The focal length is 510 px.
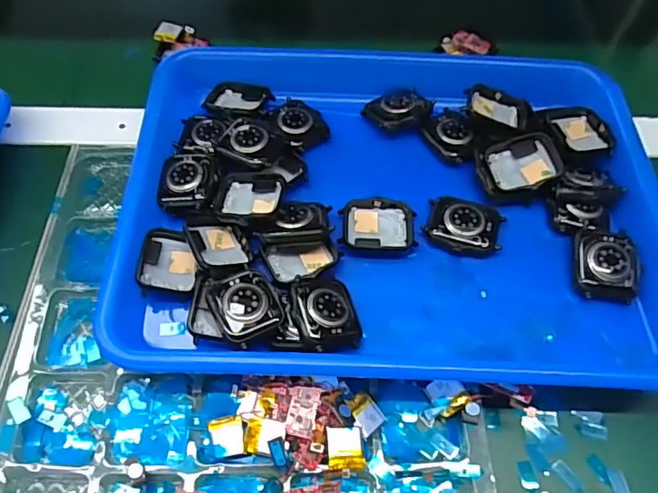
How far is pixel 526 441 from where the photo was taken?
0.280 meters

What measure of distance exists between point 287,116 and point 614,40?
167.8 centimetres

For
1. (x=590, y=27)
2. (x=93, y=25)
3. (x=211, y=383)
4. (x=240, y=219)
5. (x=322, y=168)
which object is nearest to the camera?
(x=211, y=383)

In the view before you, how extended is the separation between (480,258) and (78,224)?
0.261 metres

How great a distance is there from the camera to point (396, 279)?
31.2 centimetres

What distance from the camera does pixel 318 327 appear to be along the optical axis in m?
0.272

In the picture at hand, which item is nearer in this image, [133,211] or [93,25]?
[133,211]

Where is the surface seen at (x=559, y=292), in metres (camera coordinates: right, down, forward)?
(0.136, 0.028, 0.313)

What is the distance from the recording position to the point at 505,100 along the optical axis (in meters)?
0.383

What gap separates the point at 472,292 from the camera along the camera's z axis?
1.009 ft

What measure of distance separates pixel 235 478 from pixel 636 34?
181.9cm

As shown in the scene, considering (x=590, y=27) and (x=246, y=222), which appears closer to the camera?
(x=246, y=222)

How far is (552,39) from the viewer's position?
2326 mm

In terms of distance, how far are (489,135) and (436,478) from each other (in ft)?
0.749

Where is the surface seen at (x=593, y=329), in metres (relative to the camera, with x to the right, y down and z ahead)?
(0.151, 0.048, 0.302)

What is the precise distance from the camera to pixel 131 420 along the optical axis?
269 millimetres

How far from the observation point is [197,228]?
0.305 metres

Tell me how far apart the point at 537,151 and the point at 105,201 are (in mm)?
293

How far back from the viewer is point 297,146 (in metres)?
0.355

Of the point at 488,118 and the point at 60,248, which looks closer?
the point at 60,248

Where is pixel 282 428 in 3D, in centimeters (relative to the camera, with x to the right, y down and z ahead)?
(-2.4, 9.4, 25.6)

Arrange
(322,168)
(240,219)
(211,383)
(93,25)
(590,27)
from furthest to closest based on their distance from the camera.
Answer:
1. (590,27)
2. (93,25)
3. (322,168)
4. (240,219)
5. (211,383)

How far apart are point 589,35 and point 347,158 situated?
2.221 m
